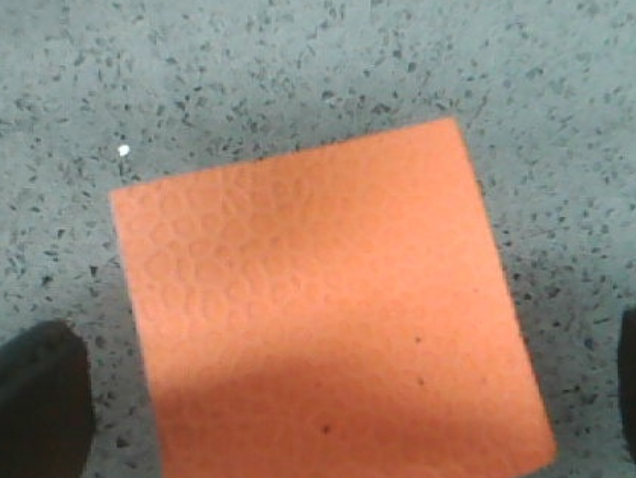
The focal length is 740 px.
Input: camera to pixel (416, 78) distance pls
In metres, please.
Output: Roughly 0.196 meters
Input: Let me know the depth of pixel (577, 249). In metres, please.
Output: Roughly 0.188 meters
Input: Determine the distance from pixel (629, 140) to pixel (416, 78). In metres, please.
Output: Roughly 0.060 meters
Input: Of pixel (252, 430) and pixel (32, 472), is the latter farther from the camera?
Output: No
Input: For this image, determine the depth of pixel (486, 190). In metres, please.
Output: Roughly 0.190 meters
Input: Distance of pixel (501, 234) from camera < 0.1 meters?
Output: No
